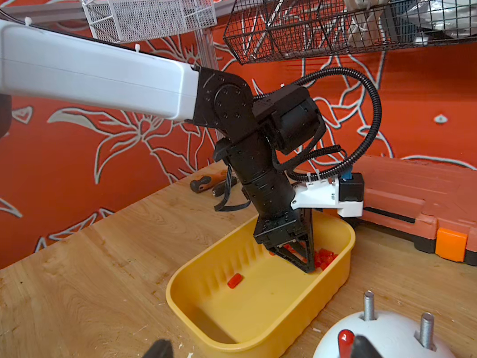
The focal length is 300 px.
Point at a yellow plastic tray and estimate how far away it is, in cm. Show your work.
Location: (245, 324)
Endpoints: (220, 240), (311, 320)
Apparent span = √((311 − 220)² + (320 − 240)²) = 121 px
True span ≈ 16.8 cm
Distance = focal length × true span / apparent span = 300 × 16.8 / 121 = 41.7 cm
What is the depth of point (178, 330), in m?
0.40
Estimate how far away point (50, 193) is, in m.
0.69
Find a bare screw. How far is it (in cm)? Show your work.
Location: (427, 320)
Endpoints: (425, 347), (427, 312)
Apparent span = √((427 − 425)² + (347 − 312)²) = 35 px
True span ≈ 2.4 cm
Distance = focal length × true span / apparent span = 300 × 2.4 / 35 = 20.6 cm
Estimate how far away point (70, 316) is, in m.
0.46
